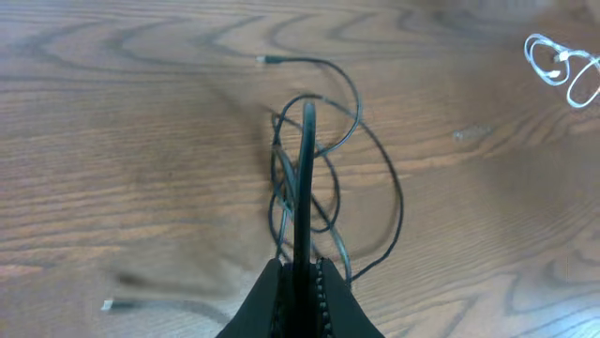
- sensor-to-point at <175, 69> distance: 0.392 m
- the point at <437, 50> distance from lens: 0.535 m
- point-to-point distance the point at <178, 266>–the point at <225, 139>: 0.157 m
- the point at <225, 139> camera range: 0.382 m
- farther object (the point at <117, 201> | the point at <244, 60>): the point at <244, 60>
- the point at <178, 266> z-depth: 0.327 m
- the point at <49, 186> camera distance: 0.316 m
